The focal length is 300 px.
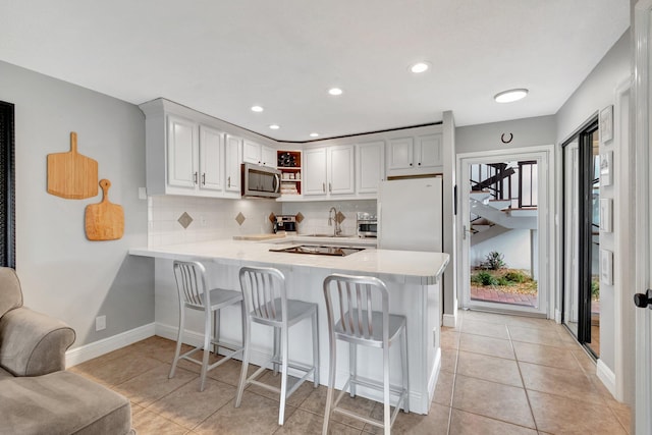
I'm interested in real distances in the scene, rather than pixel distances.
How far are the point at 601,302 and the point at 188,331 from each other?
352cm

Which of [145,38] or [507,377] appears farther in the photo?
[507,377]

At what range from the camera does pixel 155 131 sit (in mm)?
2998

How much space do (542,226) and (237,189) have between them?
3677 mm

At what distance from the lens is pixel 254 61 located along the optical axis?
2.19 meters

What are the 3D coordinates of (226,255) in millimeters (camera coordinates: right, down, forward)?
(-776, 294, 2373)

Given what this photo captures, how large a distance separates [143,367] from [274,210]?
2.89 meters

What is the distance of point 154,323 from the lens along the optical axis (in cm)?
318

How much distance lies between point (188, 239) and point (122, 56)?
1965mm

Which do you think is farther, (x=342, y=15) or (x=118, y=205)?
(x=118, y=205)

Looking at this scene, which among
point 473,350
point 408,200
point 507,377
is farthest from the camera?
point 408,200

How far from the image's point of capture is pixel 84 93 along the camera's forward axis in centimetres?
260

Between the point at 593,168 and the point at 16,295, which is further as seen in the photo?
the point at 593,168

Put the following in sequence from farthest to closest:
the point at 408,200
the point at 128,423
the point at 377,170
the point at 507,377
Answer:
the point at 377,170
the point at 408,200
the point at 507,377
the point at 128,423

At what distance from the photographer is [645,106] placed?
1227 mm

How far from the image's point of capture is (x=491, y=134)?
12.1 feet

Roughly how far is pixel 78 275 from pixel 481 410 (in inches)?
128

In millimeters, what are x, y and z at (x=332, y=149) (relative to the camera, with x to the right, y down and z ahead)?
(95, -983, 4375)

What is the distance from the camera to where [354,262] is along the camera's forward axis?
2.05 metres

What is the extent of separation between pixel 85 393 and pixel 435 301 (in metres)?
2.13

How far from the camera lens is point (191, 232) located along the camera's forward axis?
11.6 ft

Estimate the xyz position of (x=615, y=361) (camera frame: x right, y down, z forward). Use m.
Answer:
(1.93, 0.96, 2.03)

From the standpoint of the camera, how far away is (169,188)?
2.96 m
